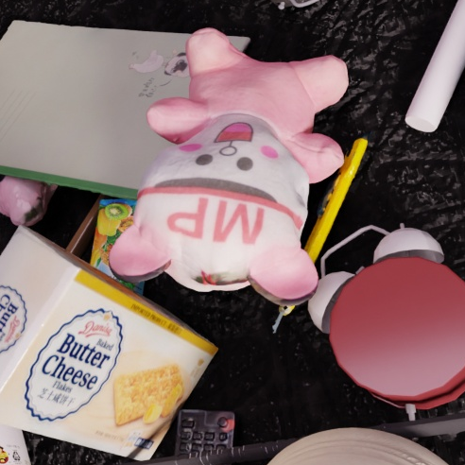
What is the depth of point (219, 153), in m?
0.567
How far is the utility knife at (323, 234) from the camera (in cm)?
61.7
